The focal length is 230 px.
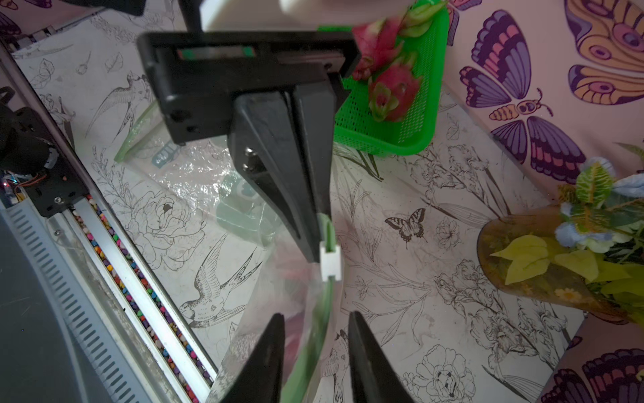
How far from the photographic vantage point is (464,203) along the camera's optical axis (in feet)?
1.584

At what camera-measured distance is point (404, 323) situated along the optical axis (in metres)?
0.412

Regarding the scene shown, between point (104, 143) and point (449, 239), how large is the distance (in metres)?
0.695

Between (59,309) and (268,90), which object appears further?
(59,309)

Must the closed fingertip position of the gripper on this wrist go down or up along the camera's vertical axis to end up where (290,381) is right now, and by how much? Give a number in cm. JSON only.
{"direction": "down", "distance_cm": 2.1}

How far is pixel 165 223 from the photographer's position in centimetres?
40.6

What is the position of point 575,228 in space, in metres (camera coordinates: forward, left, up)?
(0.286, -0.328, -0.037)

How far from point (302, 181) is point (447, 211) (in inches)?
18.44

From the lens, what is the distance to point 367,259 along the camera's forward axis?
0.431 meters

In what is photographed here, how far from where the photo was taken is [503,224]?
0.435m

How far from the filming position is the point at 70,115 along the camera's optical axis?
432 millimetres

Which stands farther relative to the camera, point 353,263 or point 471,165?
point 471,165

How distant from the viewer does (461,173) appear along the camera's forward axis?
19.67 inches

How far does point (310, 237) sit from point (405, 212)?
0.401 meters

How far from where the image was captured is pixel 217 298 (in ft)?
1.270

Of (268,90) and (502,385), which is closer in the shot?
(268,90)

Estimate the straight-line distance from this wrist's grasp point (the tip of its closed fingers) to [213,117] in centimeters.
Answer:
9.7

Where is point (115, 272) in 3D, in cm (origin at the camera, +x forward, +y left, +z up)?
(38.1, 33.9, -11.7)

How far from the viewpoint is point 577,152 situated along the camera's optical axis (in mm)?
454

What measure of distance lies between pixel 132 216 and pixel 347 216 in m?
0.391

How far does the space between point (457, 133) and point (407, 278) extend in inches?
13.12

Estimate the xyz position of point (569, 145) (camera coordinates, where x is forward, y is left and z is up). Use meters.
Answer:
(0.458, -0.514, 0.098)

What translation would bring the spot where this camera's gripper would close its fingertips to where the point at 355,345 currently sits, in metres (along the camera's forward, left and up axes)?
(-0.020, -0.012, 0.005)

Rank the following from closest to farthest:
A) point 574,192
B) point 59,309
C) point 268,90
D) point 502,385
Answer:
point 268,90
point 574,192
point 59,309
point 502,385

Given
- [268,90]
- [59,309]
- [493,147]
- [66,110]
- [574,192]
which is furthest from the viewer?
[493,147]

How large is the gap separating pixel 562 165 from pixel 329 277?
25.89 inches

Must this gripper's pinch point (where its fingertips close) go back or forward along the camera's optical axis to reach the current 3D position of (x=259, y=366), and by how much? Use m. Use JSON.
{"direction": "back", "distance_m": 0.028}
